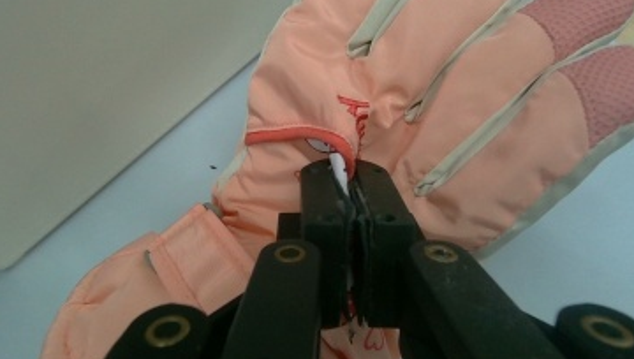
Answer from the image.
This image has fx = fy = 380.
The spot at pixel (414, 201) has a depth from the camera of 4.2 inches.
The distance between the lens and the spot at pixel (404, 92) is 4.4 inches.
From where the picture was taken, the spot at pixel (594, 120) is about 3.4 inches away.
The distance between the camera and the spot at pixel (481, 175) comes out to 3.8 inches.
In camera coordinates, the spot at pixel (164, 285) has a depth of 3.8 inches.
The spot at pixel (162, 34) has a depth from the camera of 5.9 inches.
The camera is separated from the spot at pixel (272, 155) by 4.6 inches.
